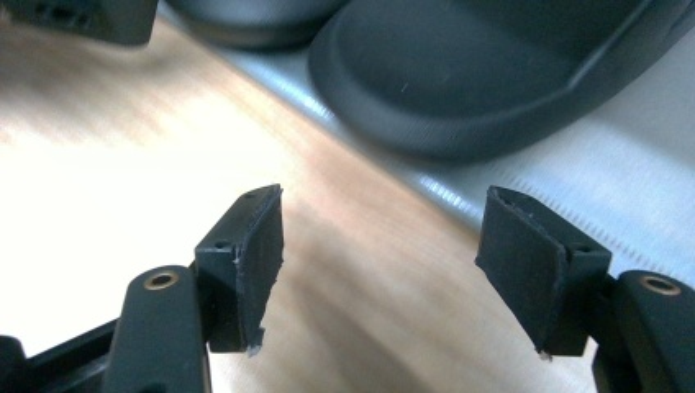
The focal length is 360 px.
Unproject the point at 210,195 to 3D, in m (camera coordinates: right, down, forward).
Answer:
(-0.050, -0.001, 0.131)

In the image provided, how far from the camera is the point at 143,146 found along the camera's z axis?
0.461 feet

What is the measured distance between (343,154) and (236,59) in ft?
0.22

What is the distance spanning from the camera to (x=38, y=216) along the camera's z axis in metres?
0.12

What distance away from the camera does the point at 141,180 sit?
13.3 cm

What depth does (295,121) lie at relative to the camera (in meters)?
0.15

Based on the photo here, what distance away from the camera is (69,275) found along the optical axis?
0.377 feet

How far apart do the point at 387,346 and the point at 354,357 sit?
0.035 ft

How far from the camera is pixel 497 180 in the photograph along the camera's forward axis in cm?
13.5

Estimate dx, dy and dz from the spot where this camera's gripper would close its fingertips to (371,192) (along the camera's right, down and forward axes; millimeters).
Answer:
(1, -10, 23)

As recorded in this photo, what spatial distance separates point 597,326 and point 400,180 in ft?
0.27

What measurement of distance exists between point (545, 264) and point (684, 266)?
0.10m

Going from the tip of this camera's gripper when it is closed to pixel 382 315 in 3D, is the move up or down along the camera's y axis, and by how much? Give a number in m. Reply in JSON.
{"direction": "down", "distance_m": 0.029}

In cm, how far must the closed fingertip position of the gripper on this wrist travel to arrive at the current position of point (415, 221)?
2.4

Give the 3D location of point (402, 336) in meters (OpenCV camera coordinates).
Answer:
(0.018, 0.043, 0.110)

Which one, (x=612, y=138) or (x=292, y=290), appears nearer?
(x=292, y=290)

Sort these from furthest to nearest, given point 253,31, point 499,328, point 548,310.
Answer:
point 253,31, point 499,328, point 548,310

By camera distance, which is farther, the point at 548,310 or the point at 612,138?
the point at 612,138

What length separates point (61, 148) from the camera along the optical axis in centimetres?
13.8

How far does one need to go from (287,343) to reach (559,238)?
0.263ft

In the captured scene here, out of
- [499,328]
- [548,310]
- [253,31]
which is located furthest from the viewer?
[253,31]

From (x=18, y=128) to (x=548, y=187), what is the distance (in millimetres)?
210

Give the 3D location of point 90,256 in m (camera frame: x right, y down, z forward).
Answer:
(-0.086, 0.020, 0.118)

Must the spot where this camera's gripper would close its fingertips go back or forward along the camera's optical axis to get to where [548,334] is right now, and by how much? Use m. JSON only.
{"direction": "back", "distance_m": 0.044}

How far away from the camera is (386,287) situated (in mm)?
118

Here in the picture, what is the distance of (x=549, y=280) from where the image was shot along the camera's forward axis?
2.65 inches

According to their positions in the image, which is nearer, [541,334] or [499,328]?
[541,334]
